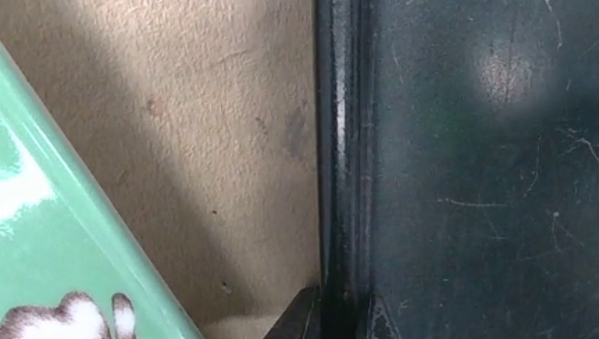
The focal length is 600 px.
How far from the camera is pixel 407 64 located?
0.400 feet

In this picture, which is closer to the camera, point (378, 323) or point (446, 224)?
point (378, 323)

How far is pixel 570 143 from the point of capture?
0.138 m

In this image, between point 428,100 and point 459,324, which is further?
point 459,324

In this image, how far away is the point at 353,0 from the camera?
111mm

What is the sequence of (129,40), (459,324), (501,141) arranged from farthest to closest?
(459,324)
(501,141)
(129,40)

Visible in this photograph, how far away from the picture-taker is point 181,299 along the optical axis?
13.9 cm

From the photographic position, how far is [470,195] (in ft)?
0.459

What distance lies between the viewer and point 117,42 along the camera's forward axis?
0.363 feet

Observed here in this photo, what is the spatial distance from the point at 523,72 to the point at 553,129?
0.059 feet

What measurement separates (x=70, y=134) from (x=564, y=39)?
0.335ft

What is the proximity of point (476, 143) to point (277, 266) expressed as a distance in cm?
5.4

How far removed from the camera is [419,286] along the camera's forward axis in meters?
0.149

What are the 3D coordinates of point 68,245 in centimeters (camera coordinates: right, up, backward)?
(-4.6, -1.6, -12.7)

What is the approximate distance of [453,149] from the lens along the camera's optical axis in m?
0.133

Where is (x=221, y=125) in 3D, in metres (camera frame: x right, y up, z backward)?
(-0.015, 0.008, -0.121)

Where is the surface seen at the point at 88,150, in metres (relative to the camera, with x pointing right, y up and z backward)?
(-0.039, 0.003, -0.119)

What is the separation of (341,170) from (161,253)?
4.3cm

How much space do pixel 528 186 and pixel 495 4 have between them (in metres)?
0.047

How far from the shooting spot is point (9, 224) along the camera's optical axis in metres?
0.122

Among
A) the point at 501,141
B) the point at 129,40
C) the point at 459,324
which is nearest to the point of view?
the point at 129,40

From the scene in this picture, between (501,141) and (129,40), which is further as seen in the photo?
(501,141)
